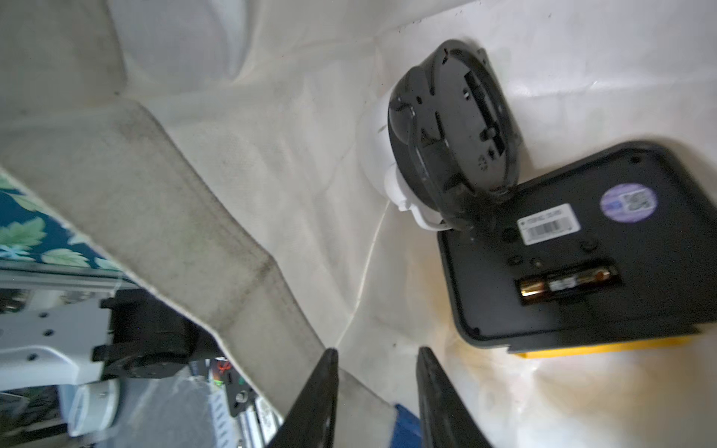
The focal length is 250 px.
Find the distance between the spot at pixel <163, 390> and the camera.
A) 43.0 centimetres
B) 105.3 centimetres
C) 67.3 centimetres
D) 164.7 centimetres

A)

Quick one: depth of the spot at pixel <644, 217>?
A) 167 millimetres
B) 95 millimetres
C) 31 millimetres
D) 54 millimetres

A)

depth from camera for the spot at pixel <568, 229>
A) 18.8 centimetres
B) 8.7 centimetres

A)

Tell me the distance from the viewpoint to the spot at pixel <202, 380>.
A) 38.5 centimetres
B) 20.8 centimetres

A)

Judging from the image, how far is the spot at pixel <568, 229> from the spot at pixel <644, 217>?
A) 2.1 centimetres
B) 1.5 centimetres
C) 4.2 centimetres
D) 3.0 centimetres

C)

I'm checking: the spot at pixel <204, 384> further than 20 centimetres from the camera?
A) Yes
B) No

A)

